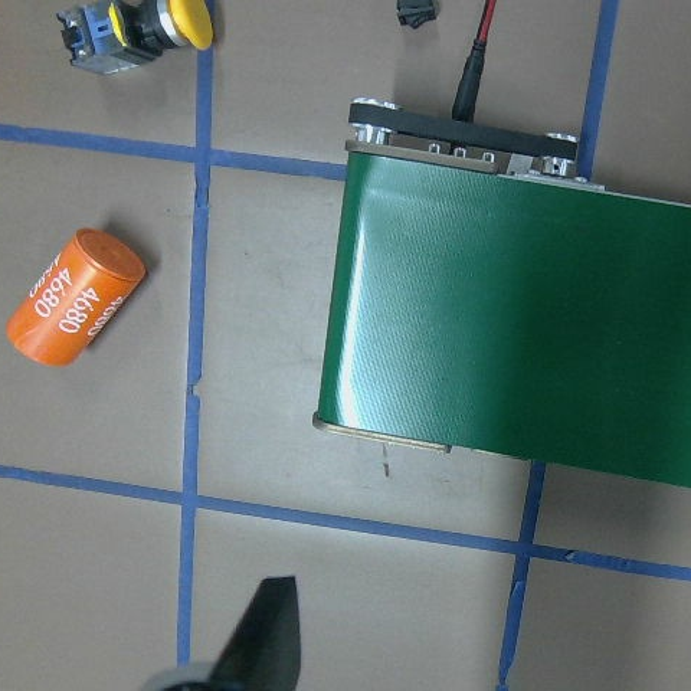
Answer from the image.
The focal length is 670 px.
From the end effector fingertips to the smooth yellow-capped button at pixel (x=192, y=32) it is 36.3cm.
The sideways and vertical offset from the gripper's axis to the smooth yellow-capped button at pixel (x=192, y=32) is 15.9cm to the left and 21.3cm up.
